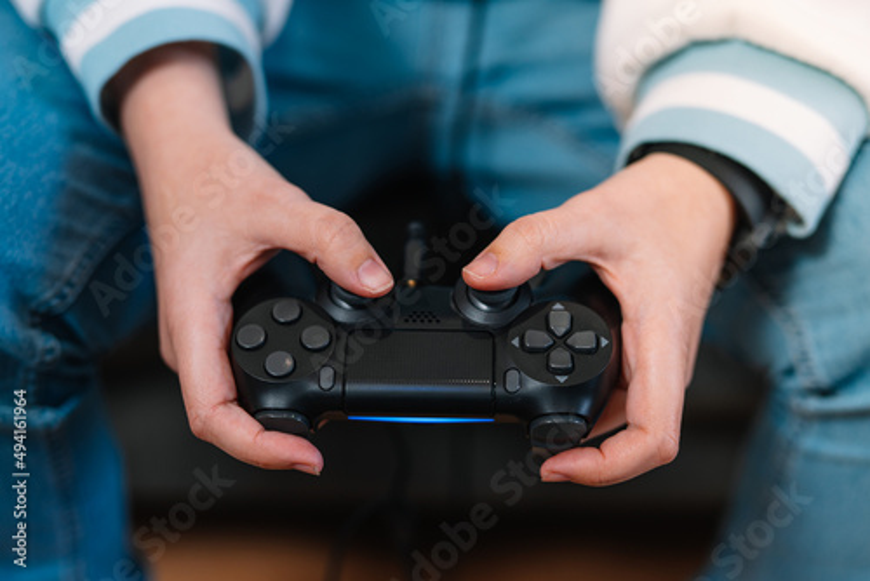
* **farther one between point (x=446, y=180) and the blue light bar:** point (x=446, y=180)
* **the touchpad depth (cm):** 45.5
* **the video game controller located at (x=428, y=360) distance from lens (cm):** 45.8
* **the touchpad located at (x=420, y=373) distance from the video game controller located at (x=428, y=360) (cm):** 0.7
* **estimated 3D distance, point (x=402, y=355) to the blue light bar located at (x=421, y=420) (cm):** 3.0
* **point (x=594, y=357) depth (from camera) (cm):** 45.7
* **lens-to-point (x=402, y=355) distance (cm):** 45.9
